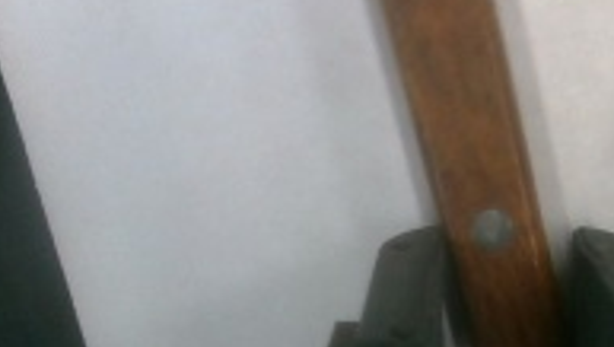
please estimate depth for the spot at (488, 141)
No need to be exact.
That's 9 centimeters.
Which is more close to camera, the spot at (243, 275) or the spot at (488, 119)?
The spot at (488, 119) is closest.
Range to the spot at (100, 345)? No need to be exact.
Around 12 centimeters.
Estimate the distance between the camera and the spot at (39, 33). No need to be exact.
The depth is 12 centimeters.
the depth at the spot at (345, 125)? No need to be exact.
About 11 centimeters from the camera.
